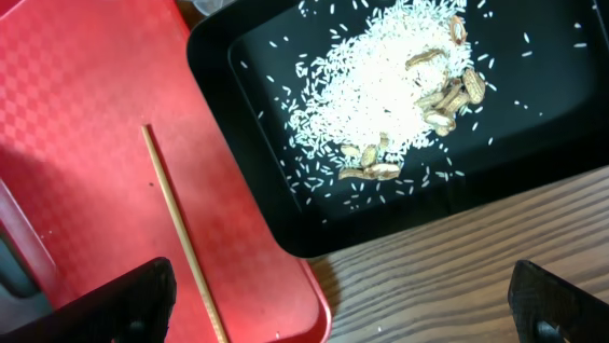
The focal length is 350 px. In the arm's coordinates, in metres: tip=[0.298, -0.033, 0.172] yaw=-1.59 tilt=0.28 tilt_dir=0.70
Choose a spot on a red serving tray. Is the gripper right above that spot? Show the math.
Red serving tray: at (97, 79)
Spot straight below the gripper: (386, 143)
Gap right in the image ≈ -0.257 m
Gap up in the image ≈ 0.046 m
Image right, in the arm's axes = (cos(yaw), sin(yaw)) = (cos(-1.59), sin(-1.59)) = (-0.019, -1.000)
Image up, in the arm's axes = (-sin(yaw), cos(yaw)) = (1.000, -0.019)
Move = gap right · image right + gap up · image up = -0.257 · (-0.019, -1.000) + 0.046 · (1.000, -0.019) = (0.051, 0.256) m
Target = tip + move = (0.298, -0.033) + (0.051, 0.256) = (0.349, 0.223) m
Distance to move = √(0.051² + 0.256²) = 0.261 m
Lined up (within 0.02 m)? 0.261 ≥ 0.02, so no
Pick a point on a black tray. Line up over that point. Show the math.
Black tray: at (601, 93)
Spot straight below the gripper: (386, 143)
Gap right in the image ≈ 0.142 m
Gap up in the image ≈ 0.041 m
Image right, in the arm's axes = (cos(yaw), sin(yaw)) = (cos(-1.59), sin(-1.59)) = (-0.019, -1.000)
Image up, in the arm's axes = (-sin(yaw), cos(yaw)) = (1.000, -0.019)
Move = gap right · image right + gap up · image up = 0.142 · (-0.019, -1.000) + 0.041 · (1.000, -0.019) = (0.038, -0.143) m
Target = tip + move = (0.298, -0.033) + (0.038, -0.143) = (0.336, -0.176) m
Distance to move = √(0.038² + (-0.143)²) = 0.148 m
Lined up before the move (within 0.02 m)? 0.148 ≥ 0.02, so no
